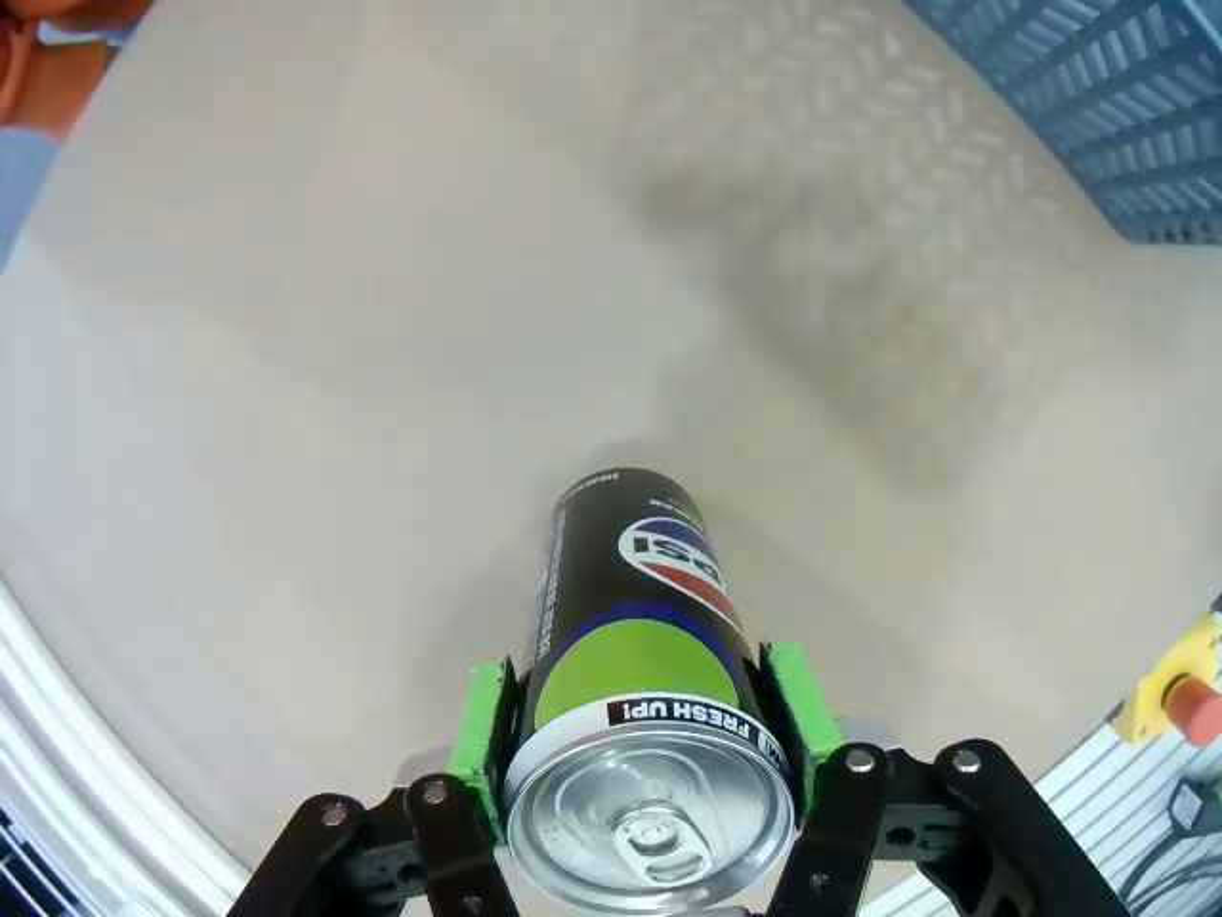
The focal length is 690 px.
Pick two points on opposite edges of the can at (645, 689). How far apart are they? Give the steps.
Real size ≈ 4.5 cm
Edges: (522, 713), (749, 670)
Size in pixels = √((749 - 522)² + (713 - 670)²) = 231 px
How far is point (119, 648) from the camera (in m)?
0.320
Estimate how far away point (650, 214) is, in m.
0.245
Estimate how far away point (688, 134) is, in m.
0.236
